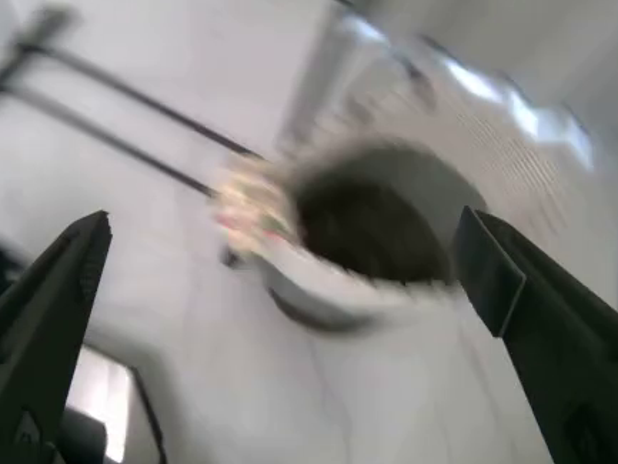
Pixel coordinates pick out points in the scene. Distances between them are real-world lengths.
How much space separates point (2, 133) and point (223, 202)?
748mm

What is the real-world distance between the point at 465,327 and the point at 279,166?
73.9cm

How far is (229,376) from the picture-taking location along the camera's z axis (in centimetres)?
99.0

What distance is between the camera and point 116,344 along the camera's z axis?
3.099 ft

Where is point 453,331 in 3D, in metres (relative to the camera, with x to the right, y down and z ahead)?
(0.346, 0.244, 1.176)

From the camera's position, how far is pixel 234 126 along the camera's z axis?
1.20 metres

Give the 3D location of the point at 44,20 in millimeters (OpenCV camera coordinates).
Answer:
(-689, -555, 1126)

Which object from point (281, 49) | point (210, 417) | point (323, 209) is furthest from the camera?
point (281, 49)

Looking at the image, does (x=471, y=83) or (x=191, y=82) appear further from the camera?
(x=471, y=83)

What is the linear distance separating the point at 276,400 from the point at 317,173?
1.633 feet

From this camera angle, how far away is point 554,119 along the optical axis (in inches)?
56.57

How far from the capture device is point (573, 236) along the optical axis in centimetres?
138.3

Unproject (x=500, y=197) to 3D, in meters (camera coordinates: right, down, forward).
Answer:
(0.356, -0.064, 0.923)

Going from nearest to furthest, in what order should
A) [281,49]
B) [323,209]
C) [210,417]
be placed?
[210,417], [323,209], [281,49]

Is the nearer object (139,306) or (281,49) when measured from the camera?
(139,306)

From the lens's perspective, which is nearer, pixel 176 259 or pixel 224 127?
pixel 176 259

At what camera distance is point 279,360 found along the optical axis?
1.03 meters

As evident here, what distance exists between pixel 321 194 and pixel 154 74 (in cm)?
57.1

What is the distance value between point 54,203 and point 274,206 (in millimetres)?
661

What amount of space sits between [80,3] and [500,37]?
3.786ft

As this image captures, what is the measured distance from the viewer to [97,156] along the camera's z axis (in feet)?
3.49

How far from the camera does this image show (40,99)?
3.500ft

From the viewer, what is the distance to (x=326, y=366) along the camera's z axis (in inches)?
41.53
